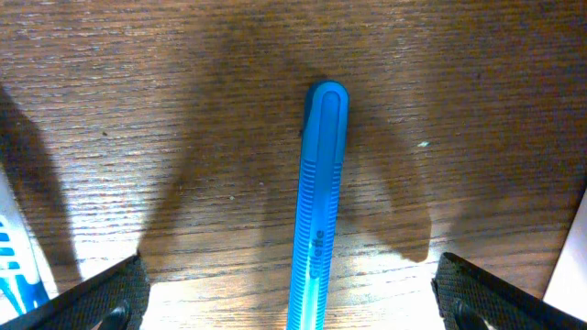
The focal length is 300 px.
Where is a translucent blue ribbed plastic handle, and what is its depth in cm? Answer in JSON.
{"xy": [326, 99], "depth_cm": 7.2}
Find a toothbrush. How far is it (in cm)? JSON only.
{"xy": [21, 283], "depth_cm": 8.4}
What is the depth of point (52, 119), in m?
0.080
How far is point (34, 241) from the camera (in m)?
0.092
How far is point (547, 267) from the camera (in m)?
0.106
